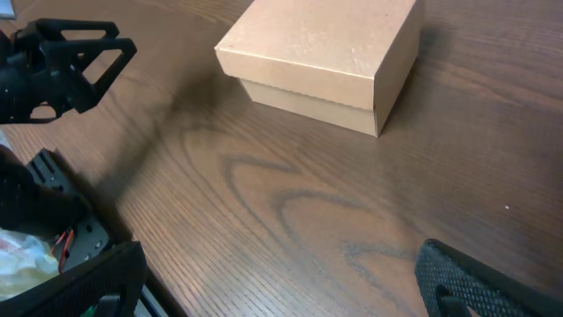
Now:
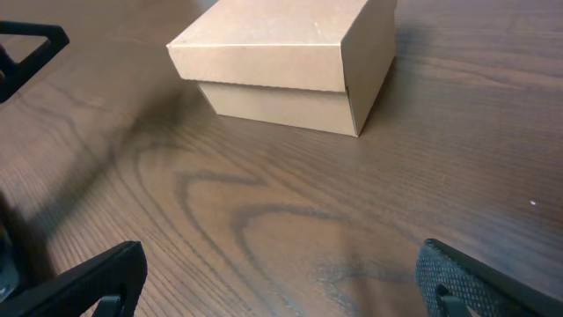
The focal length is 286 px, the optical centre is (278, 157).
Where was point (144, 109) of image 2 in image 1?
[181, 87]
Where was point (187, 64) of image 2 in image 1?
[233, 65]
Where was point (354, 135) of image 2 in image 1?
[375, 135]
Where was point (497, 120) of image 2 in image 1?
[495, 133]
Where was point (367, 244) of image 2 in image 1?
[379, 228]
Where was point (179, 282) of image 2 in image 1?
[233, 246]
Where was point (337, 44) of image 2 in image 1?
[371, 78]
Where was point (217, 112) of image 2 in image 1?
[253, 99]
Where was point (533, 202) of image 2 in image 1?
[507, 207]
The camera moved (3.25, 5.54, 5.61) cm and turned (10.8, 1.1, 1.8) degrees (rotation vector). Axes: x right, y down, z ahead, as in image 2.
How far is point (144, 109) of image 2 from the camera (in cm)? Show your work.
Same point in image 1: (181, 87)
Lens distortion: small
Without the rotation = (181, 87) rotated by (-10.8, -1.1, -1.8) degrees = (176, 145)
Shift in y = 145 - 109 = 36 px
Pixels from centre = 145 - 157 = -12 px
Depth = (focal length * move down - pixels from centre * move ahead) / shift = (286 * 5.54 - (-12) * 5.61) / 36 = (1584.44 - (-67.32)) / 36 = 1651.76 / 36 = 45.9 cm
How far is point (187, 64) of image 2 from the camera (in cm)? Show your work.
Same point in image 1: (233, 65)
Lens distortion: small
Without the rotation = (233, 65) rotated by (-10.8, -1.1, -1.8) degrees = (227, 123)
Shift in y = 123 - 64 = 59 px
Pixels from centre = 123 - 157 = -34 px
Depth = (focal length * move down - pixels from centre * move ahead) / shift = (286 * 5.54 - (-34) * 5.61) / 59 = (1584.44 - (-190.74)) / 59 = 1775.18 / 59 = 30.1 cm
